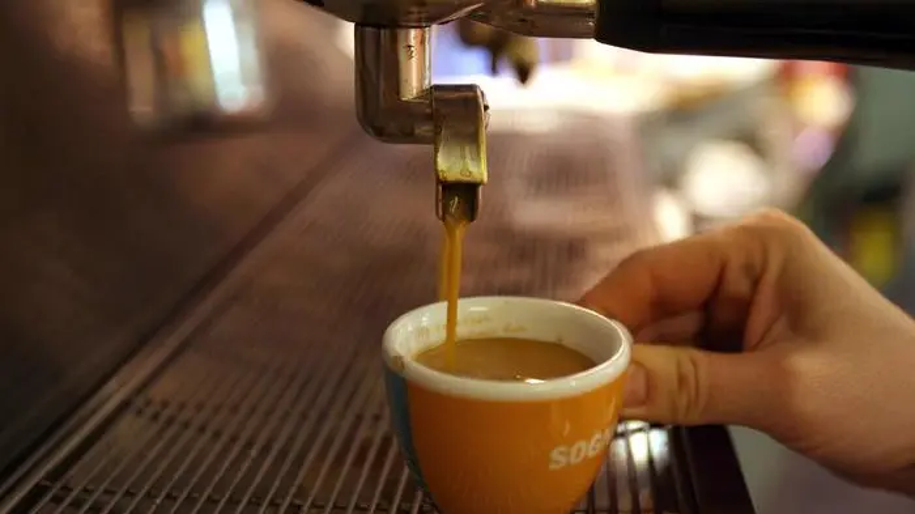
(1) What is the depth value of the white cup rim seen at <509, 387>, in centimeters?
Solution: 40.8 centimeters
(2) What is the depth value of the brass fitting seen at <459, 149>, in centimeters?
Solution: 40.9 centimeters
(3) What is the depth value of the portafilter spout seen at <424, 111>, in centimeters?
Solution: 41.9 centimeters
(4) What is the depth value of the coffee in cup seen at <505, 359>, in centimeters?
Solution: 45.6 centimeters
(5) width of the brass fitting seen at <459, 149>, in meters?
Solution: 0.013 meters
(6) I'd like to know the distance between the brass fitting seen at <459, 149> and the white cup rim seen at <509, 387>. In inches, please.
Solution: 2.4 inches
